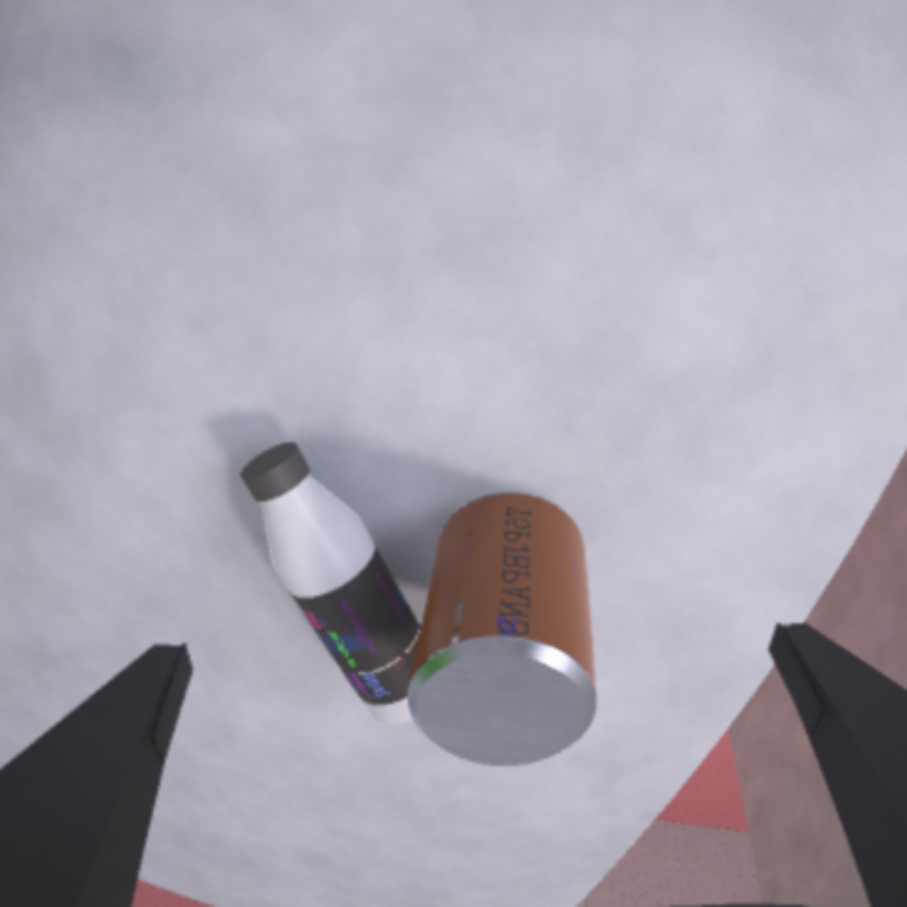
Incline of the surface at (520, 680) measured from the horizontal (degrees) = 0
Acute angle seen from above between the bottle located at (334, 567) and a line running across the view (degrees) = 67
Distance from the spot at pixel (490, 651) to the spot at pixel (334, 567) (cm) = 9.9
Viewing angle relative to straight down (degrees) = 29
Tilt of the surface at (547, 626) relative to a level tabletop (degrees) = 90
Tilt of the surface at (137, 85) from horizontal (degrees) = 0
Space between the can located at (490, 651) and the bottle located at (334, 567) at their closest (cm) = 1.8
